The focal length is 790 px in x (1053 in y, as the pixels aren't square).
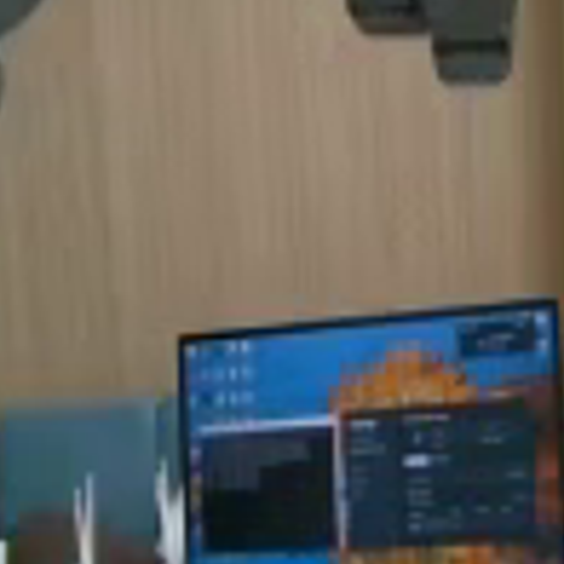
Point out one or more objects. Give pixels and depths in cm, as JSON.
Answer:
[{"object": "monitor", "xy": [376, 469], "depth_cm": 107.8}]

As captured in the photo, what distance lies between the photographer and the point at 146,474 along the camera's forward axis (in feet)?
8.554

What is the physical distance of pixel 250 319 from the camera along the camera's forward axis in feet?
9.274

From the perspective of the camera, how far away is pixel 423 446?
41.76 inches

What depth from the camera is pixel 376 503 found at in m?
1.075

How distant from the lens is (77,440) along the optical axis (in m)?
2.702

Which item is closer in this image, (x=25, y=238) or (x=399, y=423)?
(x=399, y=423)

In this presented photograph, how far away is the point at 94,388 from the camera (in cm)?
289.9

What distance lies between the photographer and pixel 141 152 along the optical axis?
2.850 metres

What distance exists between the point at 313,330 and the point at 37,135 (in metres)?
2.029

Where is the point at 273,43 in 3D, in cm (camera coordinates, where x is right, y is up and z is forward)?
(-2.3, 61.9, 278.6)

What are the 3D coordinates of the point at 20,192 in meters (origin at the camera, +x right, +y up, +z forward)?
(-0.899, 0.230, 2.908)

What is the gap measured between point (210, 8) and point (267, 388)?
1.879 metres

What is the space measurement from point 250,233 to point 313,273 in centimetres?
24.4

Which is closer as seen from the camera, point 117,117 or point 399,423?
point 399,423

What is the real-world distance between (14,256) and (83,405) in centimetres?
50.5

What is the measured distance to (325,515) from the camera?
109.6 centimetres

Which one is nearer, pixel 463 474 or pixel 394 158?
pixel 463 474
